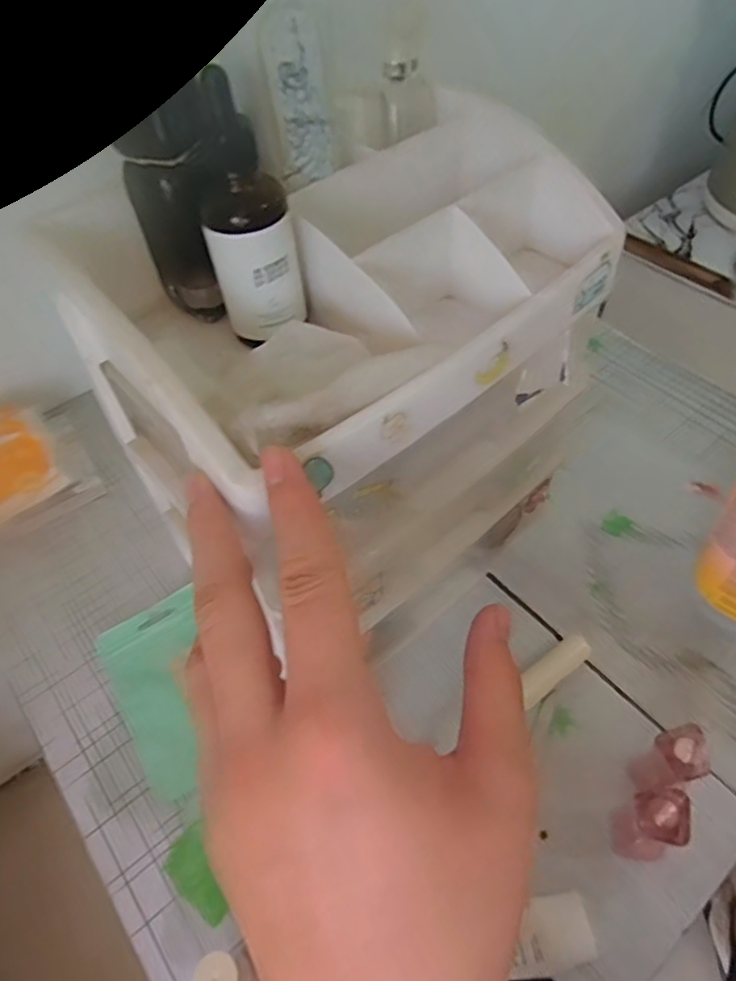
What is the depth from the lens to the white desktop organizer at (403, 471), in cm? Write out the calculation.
Opposite edges: (122, 449), (621, 225)
True size across the line of sight ≈ 31.4 cm
Size in the image = √((621 - 122)² + (449 - 225)²) = 547 px
Focal length ≈ 620 px
Depth = focal length · true size / size in the image = 620 · 31.4 / 547 = 35.6 cm
